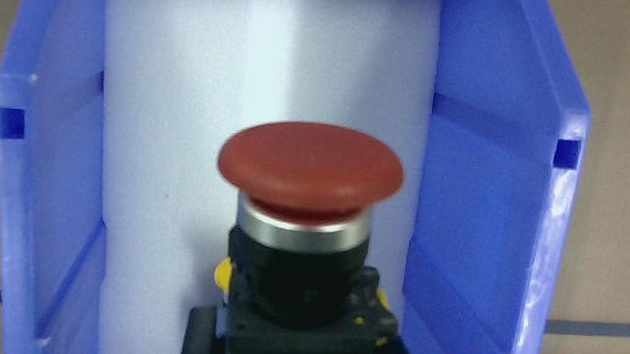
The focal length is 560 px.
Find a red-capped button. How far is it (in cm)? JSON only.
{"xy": [300, 168], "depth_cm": 13.3}
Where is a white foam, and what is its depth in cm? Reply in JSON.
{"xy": [214, 56], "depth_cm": 29.0}
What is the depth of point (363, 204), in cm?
13.3
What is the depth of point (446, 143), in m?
0.28
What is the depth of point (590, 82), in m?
0.33
